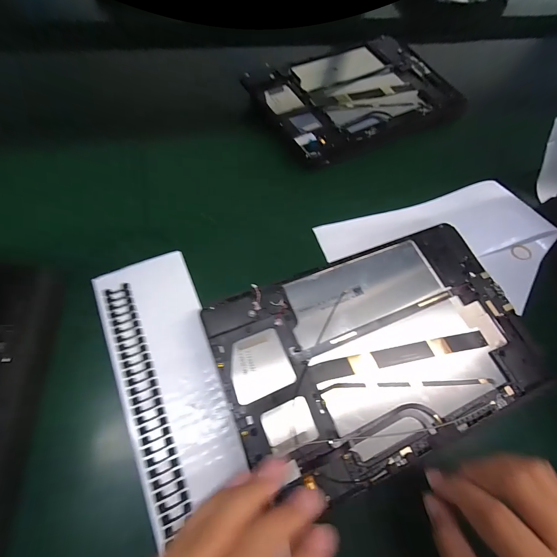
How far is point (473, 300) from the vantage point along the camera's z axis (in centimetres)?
24.7

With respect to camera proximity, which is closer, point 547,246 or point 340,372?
point 340,372

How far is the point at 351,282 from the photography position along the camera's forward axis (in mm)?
243

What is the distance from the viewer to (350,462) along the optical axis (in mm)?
189

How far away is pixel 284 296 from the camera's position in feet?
0.756

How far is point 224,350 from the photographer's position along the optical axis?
212 mm

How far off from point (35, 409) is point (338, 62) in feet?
1.586

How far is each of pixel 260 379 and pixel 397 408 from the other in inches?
3.97

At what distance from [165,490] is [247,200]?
0.433m

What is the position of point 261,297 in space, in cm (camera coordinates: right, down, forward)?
(-1.3, 1.5, 22.7)

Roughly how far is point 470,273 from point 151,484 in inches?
11.71

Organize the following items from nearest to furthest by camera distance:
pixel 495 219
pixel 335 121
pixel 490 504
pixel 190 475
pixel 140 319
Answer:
pixel 490 504, pixel 190 475, pixel 140 319, pixel 495 219, pixel 335 121

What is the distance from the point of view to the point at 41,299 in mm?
216

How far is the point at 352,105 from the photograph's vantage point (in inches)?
13.80

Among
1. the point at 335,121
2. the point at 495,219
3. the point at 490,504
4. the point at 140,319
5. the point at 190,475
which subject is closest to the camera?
the point at 490,504

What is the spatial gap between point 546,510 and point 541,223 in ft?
0.845

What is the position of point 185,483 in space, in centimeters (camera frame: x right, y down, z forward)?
(-6.3, 13.9, 19.7)

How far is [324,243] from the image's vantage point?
0.935ft

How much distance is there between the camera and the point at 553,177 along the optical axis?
0.315 m

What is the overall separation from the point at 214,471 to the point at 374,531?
0.465 ft

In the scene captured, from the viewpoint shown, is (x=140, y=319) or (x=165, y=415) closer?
(x=165, y=415)

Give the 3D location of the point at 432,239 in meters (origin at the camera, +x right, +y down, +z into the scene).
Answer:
(0.140, -0.036, 0.266)

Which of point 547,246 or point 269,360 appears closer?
point 269,360
